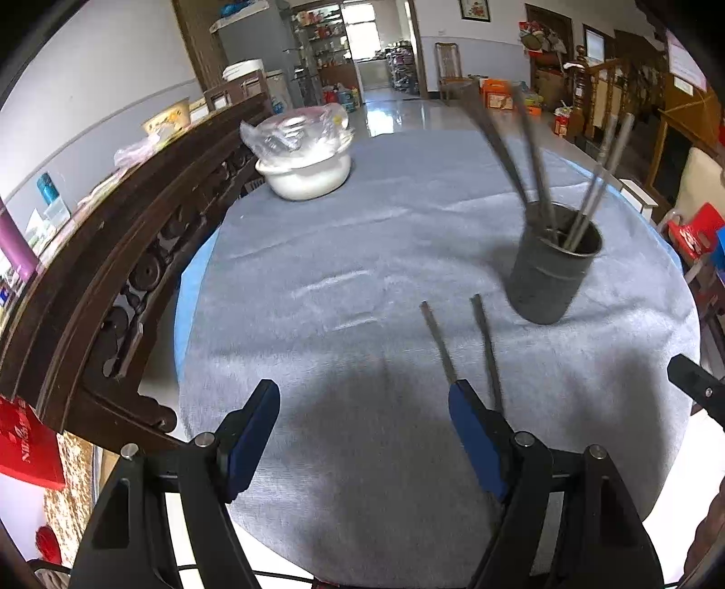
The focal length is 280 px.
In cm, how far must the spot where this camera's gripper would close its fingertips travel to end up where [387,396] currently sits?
11.9

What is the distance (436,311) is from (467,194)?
250 mm

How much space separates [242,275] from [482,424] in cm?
37.8

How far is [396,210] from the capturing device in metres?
0.407

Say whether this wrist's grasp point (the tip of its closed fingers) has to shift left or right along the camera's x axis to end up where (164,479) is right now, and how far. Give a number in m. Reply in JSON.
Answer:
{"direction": "left", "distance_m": 0.059}

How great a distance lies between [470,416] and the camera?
0.092 meters

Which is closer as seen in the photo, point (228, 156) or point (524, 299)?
point (524, 299)

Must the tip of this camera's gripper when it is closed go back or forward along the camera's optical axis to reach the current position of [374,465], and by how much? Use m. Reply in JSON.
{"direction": "forward", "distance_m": 0.072}

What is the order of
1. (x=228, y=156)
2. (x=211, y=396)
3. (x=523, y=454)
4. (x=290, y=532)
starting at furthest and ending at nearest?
(x=228, y=156), (x=211, y=396), (x=290, y=532), (x=523, y=454)

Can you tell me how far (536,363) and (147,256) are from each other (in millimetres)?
548

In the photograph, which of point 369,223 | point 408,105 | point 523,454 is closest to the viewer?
point 523,454

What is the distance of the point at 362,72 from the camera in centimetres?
351.9

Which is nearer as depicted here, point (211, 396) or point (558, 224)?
point (558, 224)

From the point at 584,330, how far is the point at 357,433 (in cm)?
26.1

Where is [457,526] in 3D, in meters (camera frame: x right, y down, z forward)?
(0.074, 0.166, 0.157)

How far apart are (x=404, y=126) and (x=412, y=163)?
2708 mm

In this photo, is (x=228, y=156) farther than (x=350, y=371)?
Yes

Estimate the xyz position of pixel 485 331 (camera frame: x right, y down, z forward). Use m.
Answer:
(0.125, 0.020, 0.259)

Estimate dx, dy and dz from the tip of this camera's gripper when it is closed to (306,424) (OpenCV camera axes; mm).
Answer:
(-49, 68, 104)

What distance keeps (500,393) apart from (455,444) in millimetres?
62

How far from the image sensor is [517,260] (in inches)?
9.18

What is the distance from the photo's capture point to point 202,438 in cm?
7.1

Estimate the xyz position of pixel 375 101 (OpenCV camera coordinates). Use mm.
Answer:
(247, -3452, 3626)

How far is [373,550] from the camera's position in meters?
0.156

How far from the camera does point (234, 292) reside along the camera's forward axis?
1.183ft

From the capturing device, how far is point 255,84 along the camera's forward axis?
1.085 m

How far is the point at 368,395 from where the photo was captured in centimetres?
24.3
